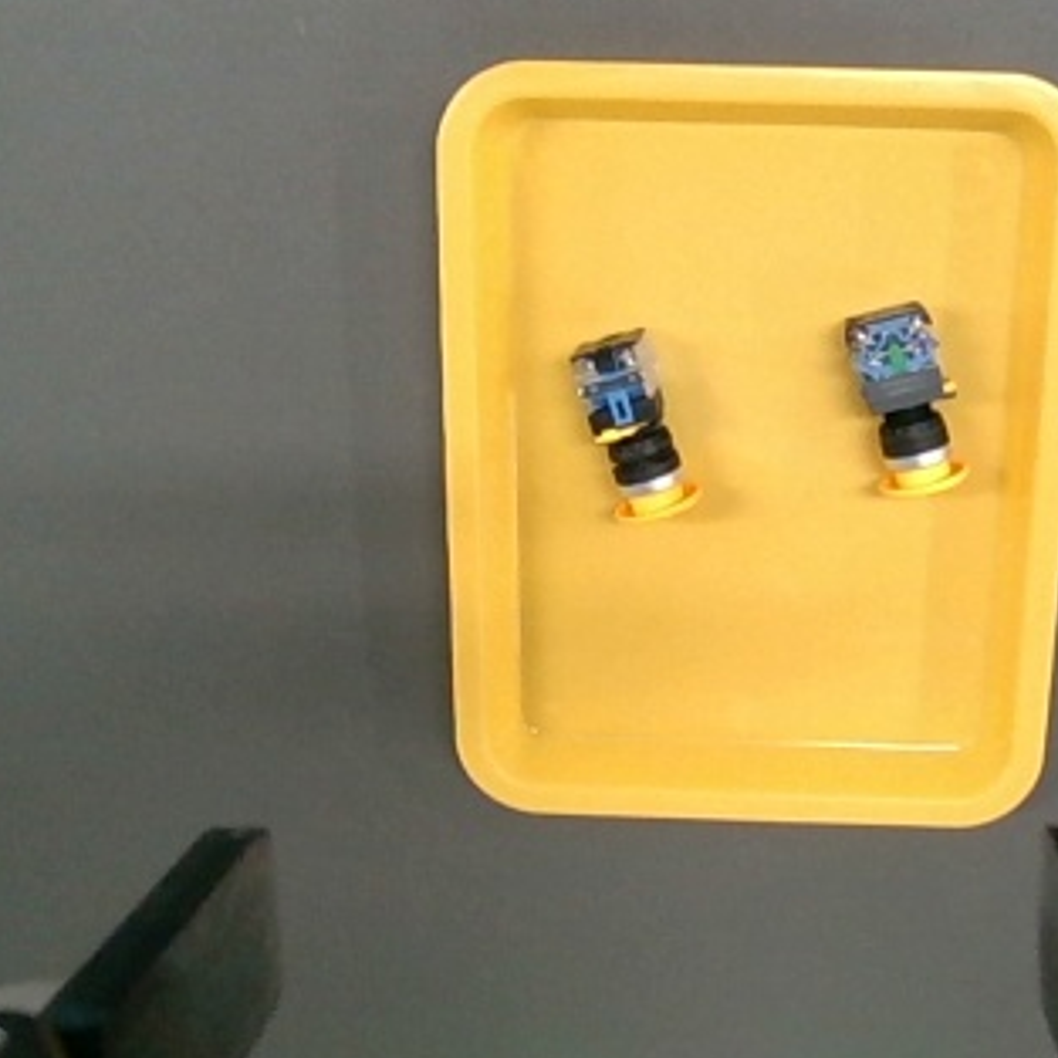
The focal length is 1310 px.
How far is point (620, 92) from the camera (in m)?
0.526
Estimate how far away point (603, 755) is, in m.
0.618
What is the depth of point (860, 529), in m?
0.592
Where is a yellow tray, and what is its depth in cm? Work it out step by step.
Pixel: (812, 647)
Edges: (746, 815), (770, 68)
Apparent size = sqrt((770 - 746)^2 + (815 - 68)^2) = 747 px
Physical size ≈ 33.2 cm
Depth = focal length * physical size / apparent size = 1310 * 33.2 / 747 = 58.2 cm
